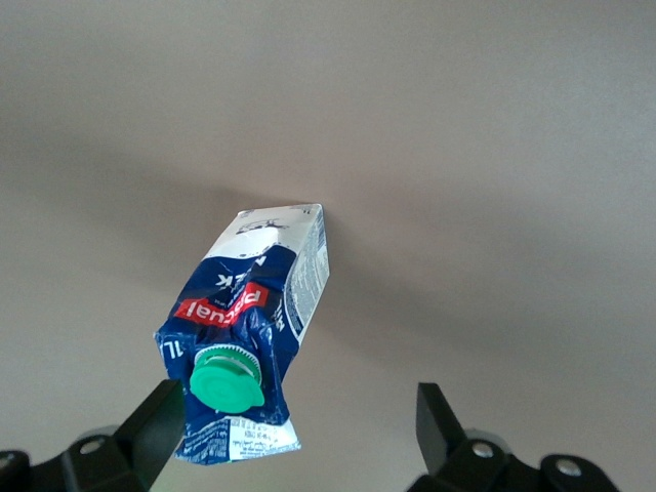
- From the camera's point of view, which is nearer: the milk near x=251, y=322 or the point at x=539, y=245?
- the milk near x=251, y=322
